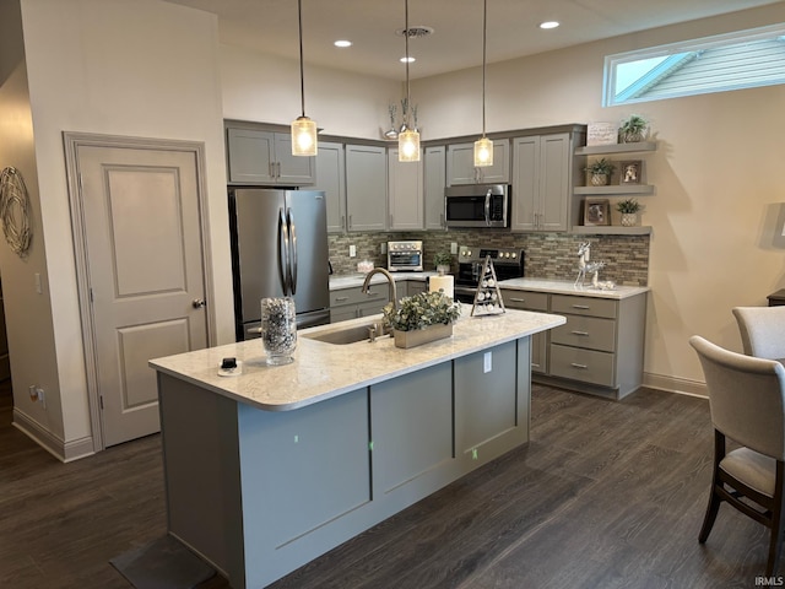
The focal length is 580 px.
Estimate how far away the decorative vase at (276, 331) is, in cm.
256.6
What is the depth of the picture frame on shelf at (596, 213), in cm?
510.2
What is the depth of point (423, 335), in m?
2.95
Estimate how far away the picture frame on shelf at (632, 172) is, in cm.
488.7
